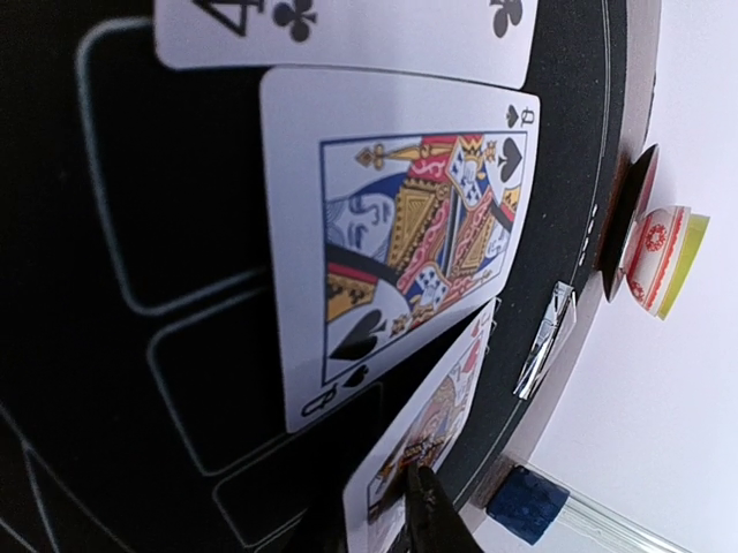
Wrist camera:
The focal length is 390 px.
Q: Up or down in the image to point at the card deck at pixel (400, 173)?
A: Should be up.
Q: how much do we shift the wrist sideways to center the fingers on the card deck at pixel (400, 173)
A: For the card deck at pixel (400, 173): 0.003 m to the right.
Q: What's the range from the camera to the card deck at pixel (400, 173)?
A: I'd say 0.064 m.
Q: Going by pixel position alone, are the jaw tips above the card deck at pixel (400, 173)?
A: No.
